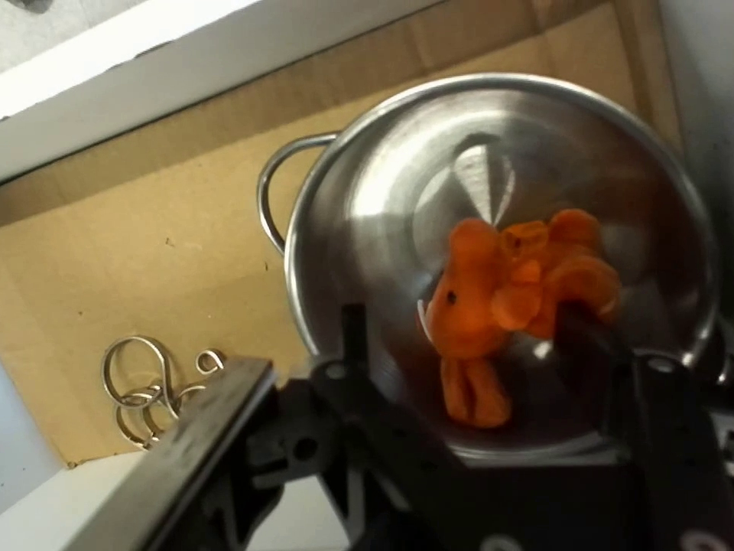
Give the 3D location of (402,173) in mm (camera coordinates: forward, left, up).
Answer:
(199, -13, 36)

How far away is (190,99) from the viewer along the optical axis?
0.718ft

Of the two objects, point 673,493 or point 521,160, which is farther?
point 521,160

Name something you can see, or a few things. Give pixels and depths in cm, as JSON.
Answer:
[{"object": "orange plush toy", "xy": [473, 305], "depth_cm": 17.4}, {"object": "metal pot", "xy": [385, 167], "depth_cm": 19.7}]

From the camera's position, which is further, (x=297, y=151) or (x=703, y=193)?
(x=297, y=151)

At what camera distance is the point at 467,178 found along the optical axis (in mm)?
199

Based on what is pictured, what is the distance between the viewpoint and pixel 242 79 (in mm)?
213

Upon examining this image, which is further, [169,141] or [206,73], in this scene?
[169,141]

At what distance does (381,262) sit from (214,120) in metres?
0.09

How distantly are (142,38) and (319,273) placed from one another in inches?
3.62

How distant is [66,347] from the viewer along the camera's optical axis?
286 millimetres

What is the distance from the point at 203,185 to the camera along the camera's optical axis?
239 millimetres

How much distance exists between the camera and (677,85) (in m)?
0.17

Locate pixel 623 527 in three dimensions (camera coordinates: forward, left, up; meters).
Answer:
(0.085, -0.039, -0.038)

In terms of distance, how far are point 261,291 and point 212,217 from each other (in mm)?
38

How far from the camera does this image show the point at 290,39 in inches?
7.07

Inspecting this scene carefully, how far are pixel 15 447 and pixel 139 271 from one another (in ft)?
0.40

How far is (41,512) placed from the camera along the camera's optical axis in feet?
0.87
